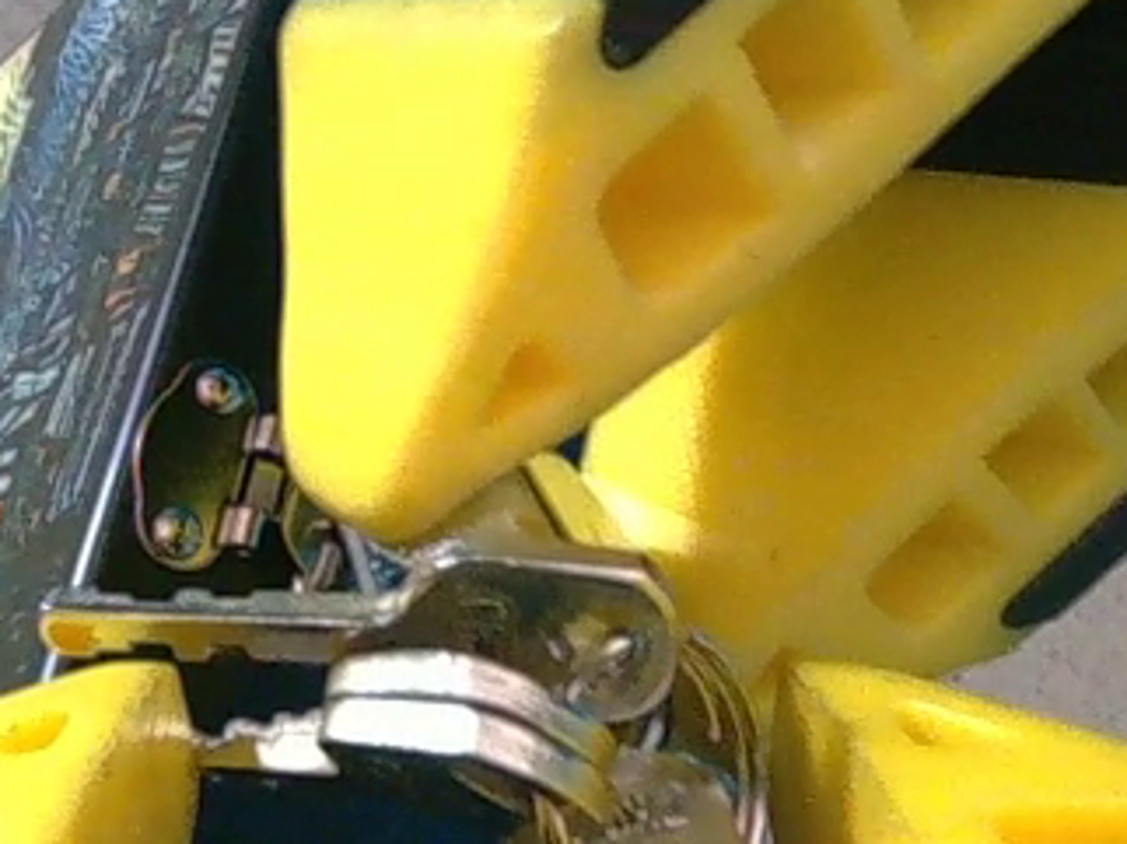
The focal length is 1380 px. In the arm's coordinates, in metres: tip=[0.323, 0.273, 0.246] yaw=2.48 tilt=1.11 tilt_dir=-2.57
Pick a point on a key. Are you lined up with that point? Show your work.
Key: pixel (579, 618)
Where the gripper would land if lowered vertically: (477, 729)
Offset right in the picture: about -0.002 m
Offset up in the picture: about 0.005 m
Picture right, in the arm's axes = (cos(yaw), sin(yaw)) = (cos(2.48), sin(2.48)) = (-0.789, 0.614)
Picture up, in the arm's axes = (-sin(yaw), cos(yaw)) = (-0.614, -0.789)
Move = offset right * picture right + offset up * picture up = -0.002 * (-0.789, 0.614) + 0.005 * (-0.614, -0.789) = (-0.001, -0.005) m
Goal = tip + move = (0.323, 0.273) + (-0.001, -0.005) = (0.322, 0.268) m
Length of the move = sqrt((-0.001)^2 + (-0.005)^2) = 0.005 m
Lined up (within 0.02 m)? 0.005 < 0.02, so yes
